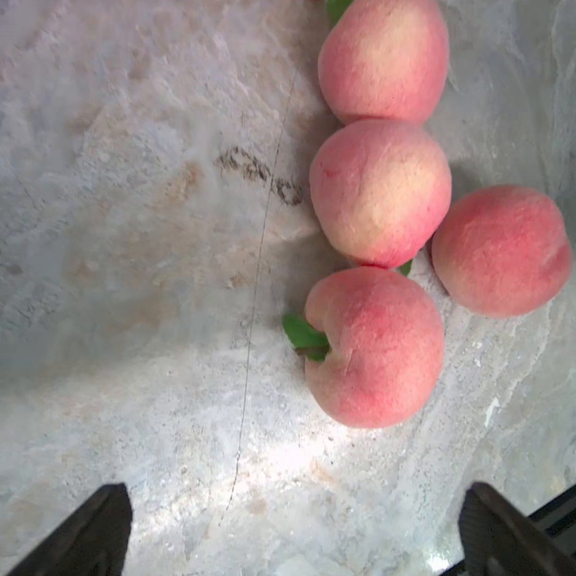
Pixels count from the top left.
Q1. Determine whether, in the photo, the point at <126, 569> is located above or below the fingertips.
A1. below

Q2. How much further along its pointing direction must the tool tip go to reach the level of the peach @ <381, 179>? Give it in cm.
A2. 12.1 cm

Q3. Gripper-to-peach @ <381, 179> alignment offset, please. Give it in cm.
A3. right 4.3 cm / up 5.1 cm

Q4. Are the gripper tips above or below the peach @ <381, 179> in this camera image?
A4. below

